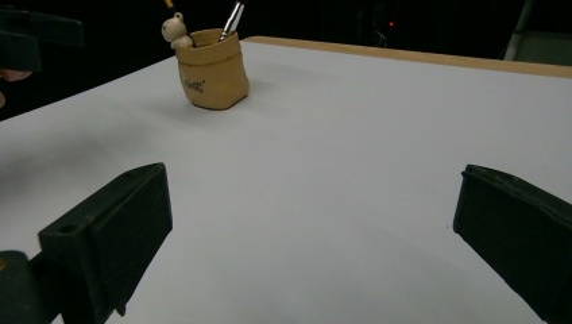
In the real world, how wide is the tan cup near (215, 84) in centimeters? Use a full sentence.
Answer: To grasp the tan cup near (215, 84), the gripper must open about 7.7 cm.
